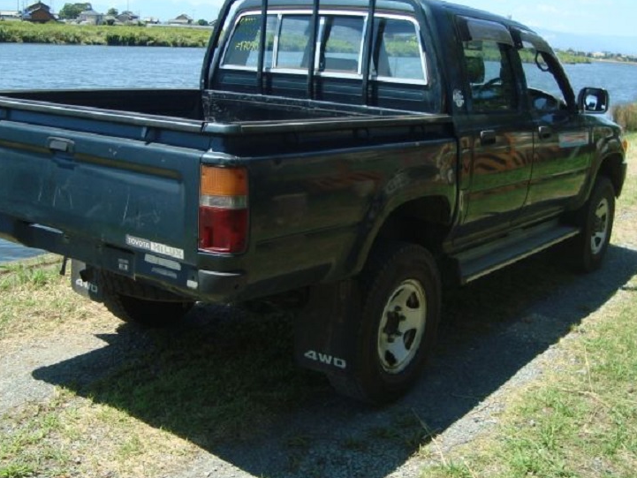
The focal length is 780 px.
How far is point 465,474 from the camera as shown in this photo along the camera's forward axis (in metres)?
3.62

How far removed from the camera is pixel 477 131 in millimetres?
4739

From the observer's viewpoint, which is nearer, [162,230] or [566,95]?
[162,230]

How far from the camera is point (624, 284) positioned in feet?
22.5

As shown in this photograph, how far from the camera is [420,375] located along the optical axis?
461cm

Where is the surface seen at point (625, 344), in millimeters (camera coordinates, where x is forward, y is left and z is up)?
(5281, -2078, -709)

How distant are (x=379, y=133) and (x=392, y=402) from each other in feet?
4.96

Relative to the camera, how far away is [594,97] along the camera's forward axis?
644 cm

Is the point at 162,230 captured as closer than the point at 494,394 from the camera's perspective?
Yes

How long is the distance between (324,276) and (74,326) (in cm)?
232

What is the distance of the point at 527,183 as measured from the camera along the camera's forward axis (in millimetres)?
5496

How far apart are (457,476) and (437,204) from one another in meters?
1.60

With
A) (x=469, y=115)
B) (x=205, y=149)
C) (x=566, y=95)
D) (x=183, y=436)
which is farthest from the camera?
(x=566, y=95)

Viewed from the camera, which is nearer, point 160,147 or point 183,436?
point 160,147

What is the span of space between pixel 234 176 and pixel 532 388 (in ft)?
8.07

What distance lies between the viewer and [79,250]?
3.68 m

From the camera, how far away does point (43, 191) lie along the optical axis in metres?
3.74

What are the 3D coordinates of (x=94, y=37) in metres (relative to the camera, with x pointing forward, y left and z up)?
(63.17, 18.25, 16.46)

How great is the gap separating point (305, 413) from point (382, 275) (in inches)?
34.3

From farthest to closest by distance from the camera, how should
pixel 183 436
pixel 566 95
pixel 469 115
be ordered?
pixel 566 95
pixel 469 115
pixel 183 436

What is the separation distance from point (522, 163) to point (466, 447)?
2.23m

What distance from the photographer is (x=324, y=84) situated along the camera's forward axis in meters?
5.06

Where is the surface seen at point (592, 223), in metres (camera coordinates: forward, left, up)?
(7.00, -2.46, 0.14)
